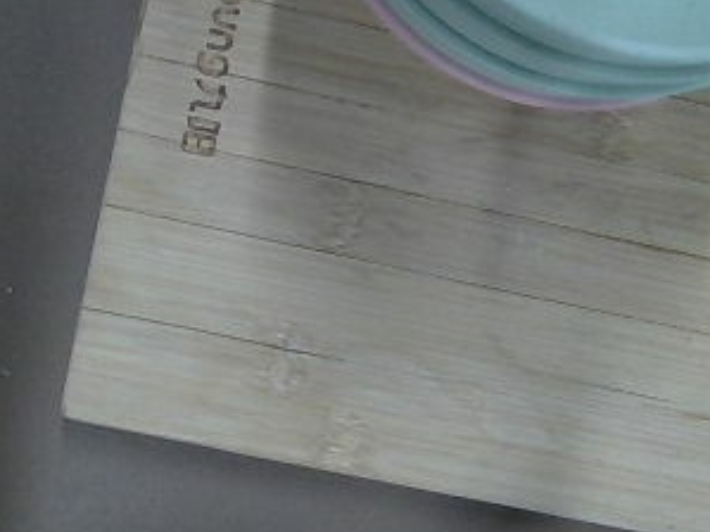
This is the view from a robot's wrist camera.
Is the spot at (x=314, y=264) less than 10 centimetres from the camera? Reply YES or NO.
NO.
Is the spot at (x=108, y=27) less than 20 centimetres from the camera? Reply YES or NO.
NO.
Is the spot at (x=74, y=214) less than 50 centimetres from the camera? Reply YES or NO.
YES.
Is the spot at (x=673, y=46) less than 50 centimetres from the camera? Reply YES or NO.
YES.
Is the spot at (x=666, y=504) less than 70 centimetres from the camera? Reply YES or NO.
YES.
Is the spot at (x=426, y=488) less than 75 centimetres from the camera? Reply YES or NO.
YES.
